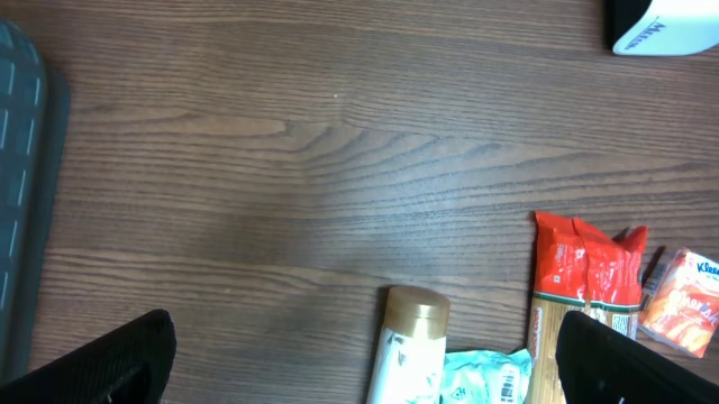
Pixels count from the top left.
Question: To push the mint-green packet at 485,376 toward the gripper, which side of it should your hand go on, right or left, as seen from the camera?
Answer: right

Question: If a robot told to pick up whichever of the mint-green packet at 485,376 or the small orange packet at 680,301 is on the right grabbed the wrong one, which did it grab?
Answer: the mint-green packet

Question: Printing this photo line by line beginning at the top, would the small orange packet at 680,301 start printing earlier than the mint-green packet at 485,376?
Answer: yes

